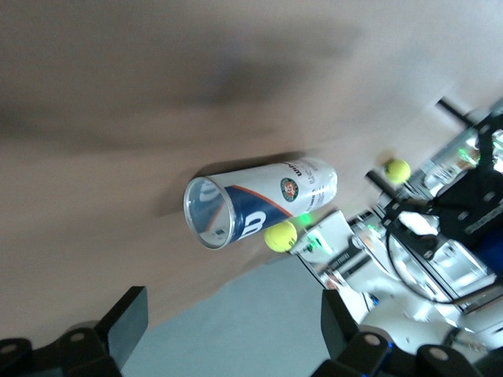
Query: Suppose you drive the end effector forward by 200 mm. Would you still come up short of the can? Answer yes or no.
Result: no
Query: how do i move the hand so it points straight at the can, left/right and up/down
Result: 15 mm right, 40 mm up
